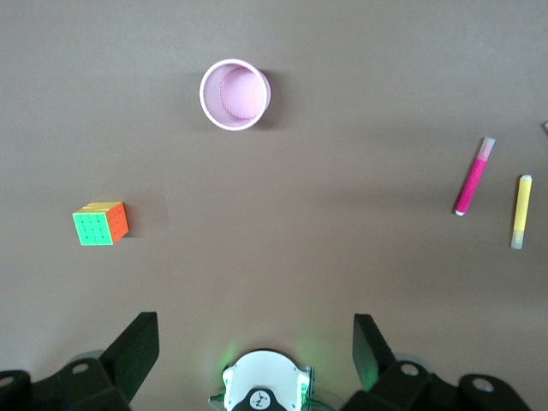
Q: How far away does the pink cup seen at (235, 95) sit from the point where this was shot in centimetres?
A: 52.4
Q: What's the depth to the pink marker seen at (473, 175) in centimetres?
A: 54.3
Q: depth from camera for the point at (318, 146)
Measure in centimetres.
A: 54.9
Q: What's the depth of the point at (169, 215) in this frame in centimetres?
A: 60.8
Q: Compare the depth of the point at (243, 123) and the point at (74, 92). Which is farther?
A: point at (74, 92)
Q: Find the depth of the point at (534, 152). Measure in centimetres.
A: 53.2
